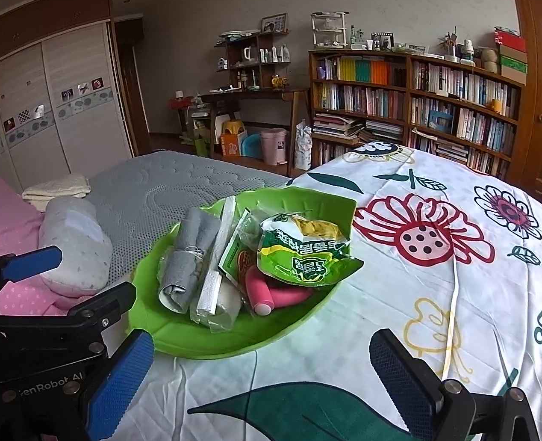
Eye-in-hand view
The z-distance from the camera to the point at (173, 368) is 17 centimeters.
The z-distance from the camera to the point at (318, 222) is 26 centimeters.
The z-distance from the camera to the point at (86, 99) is 223 centimeters.
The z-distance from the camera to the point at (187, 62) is 301 centimeters.
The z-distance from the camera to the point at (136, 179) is 147 centimeters.
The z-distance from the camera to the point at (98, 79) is 225 centimeters.
